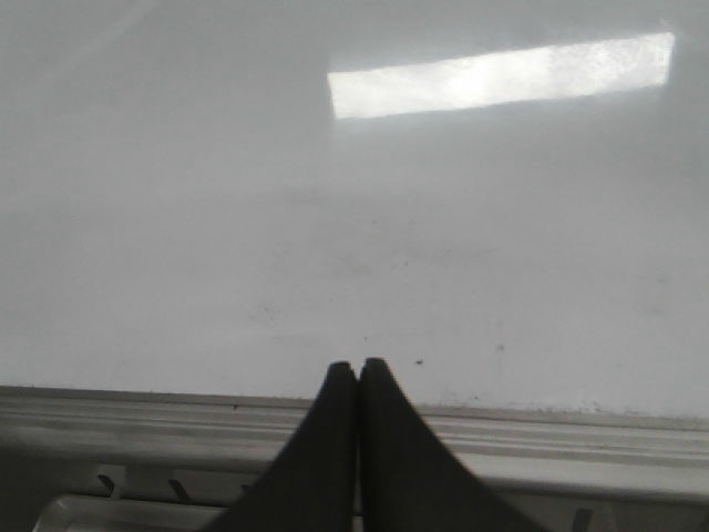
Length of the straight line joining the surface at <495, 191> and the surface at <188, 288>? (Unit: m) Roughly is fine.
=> 0.10 metres
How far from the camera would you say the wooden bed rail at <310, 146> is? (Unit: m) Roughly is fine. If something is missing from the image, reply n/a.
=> n/a
